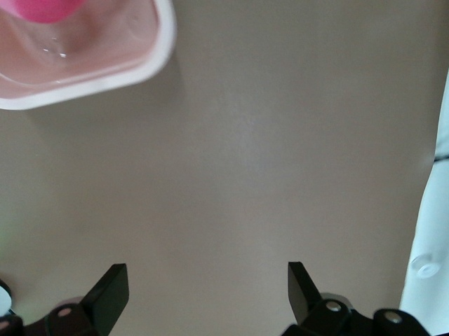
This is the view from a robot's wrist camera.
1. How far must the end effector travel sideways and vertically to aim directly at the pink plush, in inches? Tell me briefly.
Just 8 in to the left and 9 in up.
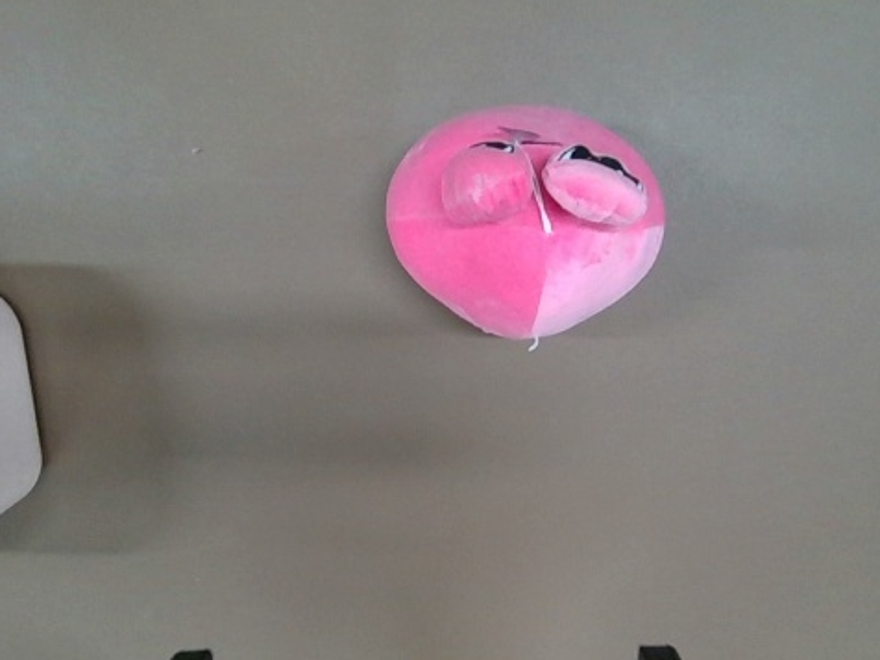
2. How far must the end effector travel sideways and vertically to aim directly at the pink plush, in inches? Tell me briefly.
Just 2 in to the right and 5 in up.
